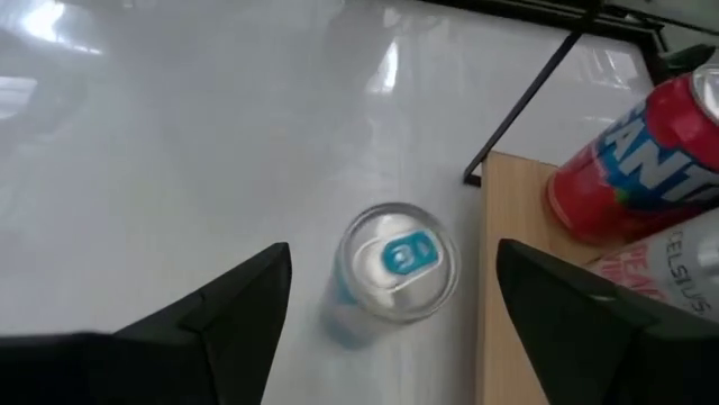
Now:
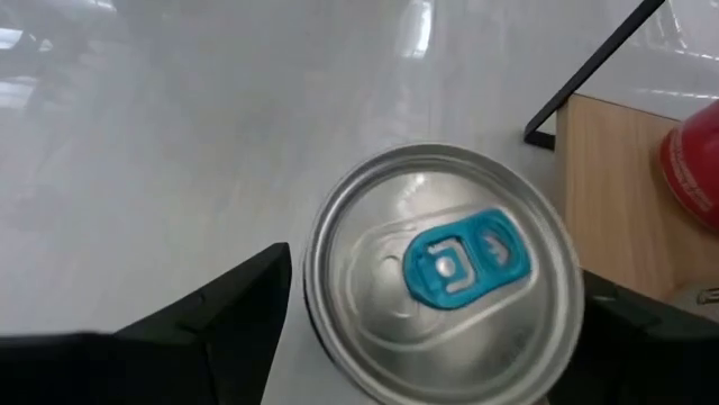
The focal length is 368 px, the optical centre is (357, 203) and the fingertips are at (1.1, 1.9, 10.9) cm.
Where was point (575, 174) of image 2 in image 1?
[492, 207]
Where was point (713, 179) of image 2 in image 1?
[570, 208]
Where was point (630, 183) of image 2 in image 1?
[527, 212]
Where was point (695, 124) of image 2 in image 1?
[563, 171]
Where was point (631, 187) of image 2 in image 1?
[528, 214]
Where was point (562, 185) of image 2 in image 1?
[484, 214]
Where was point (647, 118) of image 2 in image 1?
[540, 167]
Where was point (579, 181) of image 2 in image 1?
[494, 212]
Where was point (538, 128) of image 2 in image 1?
[472, 172]
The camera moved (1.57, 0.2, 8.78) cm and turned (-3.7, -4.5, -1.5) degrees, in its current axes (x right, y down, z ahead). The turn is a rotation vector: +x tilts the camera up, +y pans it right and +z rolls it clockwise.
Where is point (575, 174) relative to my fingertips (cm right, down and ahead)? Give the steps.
Same point in image 1: (492, 207)
Lens distortion: small
Without the rotation = (492, 207) rotated by (3.7, 4.5, 1.5) degrees = (526, 187)
Shift in x = 526 - 575 = -49 px
Pixels from centre = 526 - 357 = 169 px
Depth = (focal length × move right - pixels from centre × move ahead) / shift = (368 × 1.57 - 169 × 8.78) / (-49) = (577.76 - 1483.82) / (-49) = -906.06 / (-49) = 18.5 cm
Right of the camera = (x - centre x) × depth / focal length = (575 - 357) × 18.5 / 368 = 11.0 cm
Down from the camera = (y - centre y) × depth / focal length = (174 - 203) × 18.5 / 368 = -1.5 cm
From the fingertips = (right, down, depth) - fingertips = (11.0, -1.5, 18.5) - (1.1, 1.9, 10.9) = (9.9, -3.4, 7.6) cm
Between the fingers? no
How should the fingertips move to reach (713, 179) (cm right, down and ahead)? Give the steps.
Same point in image 1: (570, 208)
Lens distortion: small
Without the rotation = (570, 208) rotated by (3.7, 4.5, 1.5) degrees = (611, 190)
Shift in x = 611 - 713 = -102 px
Pixels from centre = 611 - 357 = 254 px
Depth = (focal length × move right - pixels from centre × move ahead) / shift = (368 × 1.57 - 254 × 8.78) / (-102) = (577.76 - 2230.12) / (-102) = -1652.36 / (-102) = 16.2 cm
Right of the camera ≈ 15.9 cm
Down from the camera ≈ -1.1 cm
From the fingertips = (right, down, depth) - fingertips = (15.9, -1.1, 16.2) - (1.1, 1.9, 10.9) = (14.8, -3.0, 5.3) cm
Between the fingers? no
